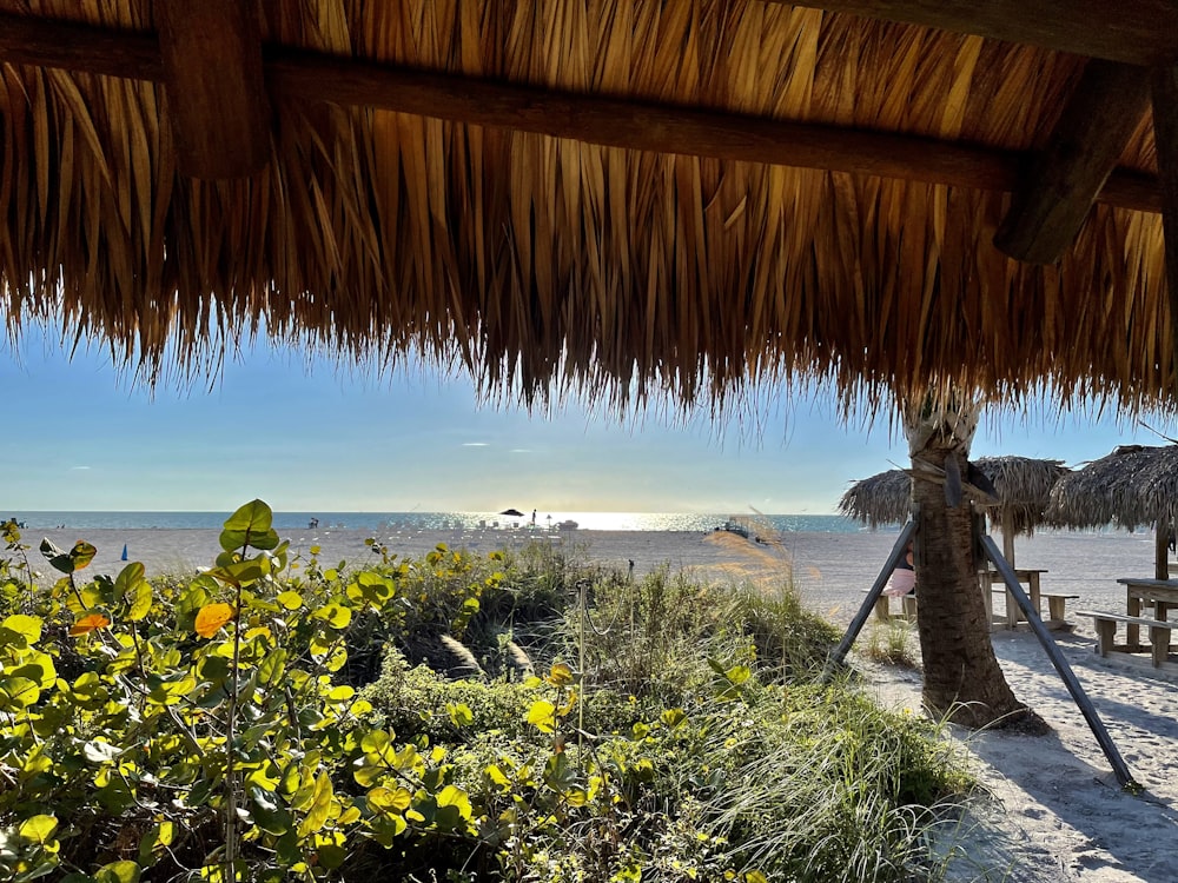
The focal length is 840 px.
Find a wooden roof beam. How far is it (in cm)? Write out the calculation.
Location: (662, 127)
Opposite edges: (266, 71), (1157, 191)
Size in the image = √((1157 − 266)² + (191 − 71)²) = 899 px
Physical size ≈ 229.1 cm
Distance from the camera = focal length × physical size / size in the image = 840 × 229.1 / 899 = 214.1 cm
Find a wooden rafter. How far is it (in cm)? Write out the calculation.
Location: (1074, 163)
Opposite edges: (1018, 259), (1131, 66)
Size in the image = √((1131 − 1018)² + (259 − 66)²) = 224 px
Physical size ≈ 58.1 cm
Distance from the camera = focal length × physical size / size in the image = 840 × 58.1 / 224 = 217.9 cm
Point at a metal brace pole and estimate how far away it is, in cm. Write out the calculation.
Location: (1059, 665)
Opposite edges: (984, 536), (1132, 788)
Size in the image = √((1132 − 984)² + (788 − 536)²) = 292 px
Physical size ≈ 174.5 cm
Distance from the camera = focal length × physical size / size in the image = 840 × 174.5 / 292 = 502.0 cm
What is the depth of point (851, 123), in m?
2.231
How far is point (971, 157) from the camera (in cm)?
226.2
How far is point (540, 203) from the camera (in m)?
2.290
